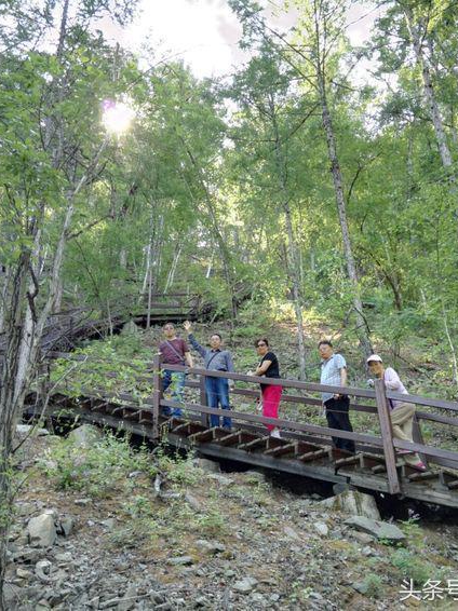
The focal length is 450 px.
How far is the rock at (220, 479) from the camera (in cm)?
680.9
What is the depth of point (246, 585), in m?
4.28
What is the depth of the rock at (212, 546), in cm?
486.7
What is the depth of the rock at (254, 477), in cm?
714.6
